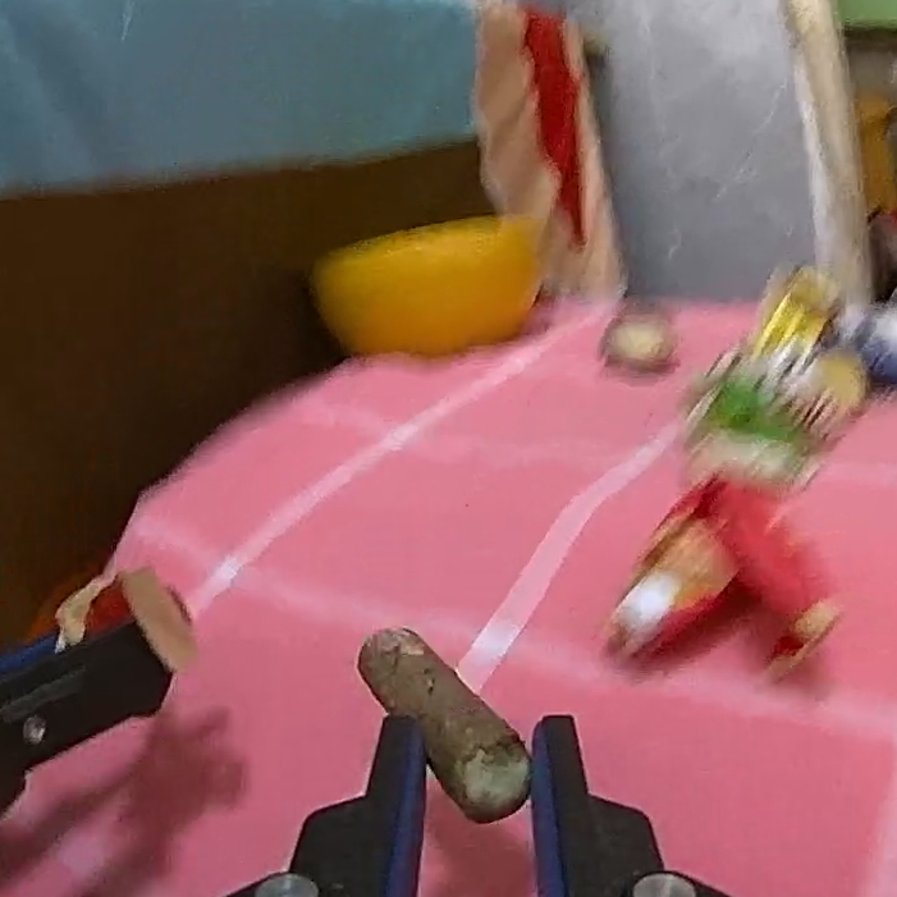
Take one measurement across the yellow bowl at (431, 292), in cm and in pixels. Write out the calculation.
Physical size ≈ 12.4 cm
Edge pixels: (320, 310), (539, 273)
Size in pixels = √((539 - 320)² + (310 - 273)²) = 222 px
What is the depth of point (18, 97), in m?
0.22
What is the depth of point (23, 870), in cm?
15.3
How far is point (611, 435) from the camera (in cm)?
29.1
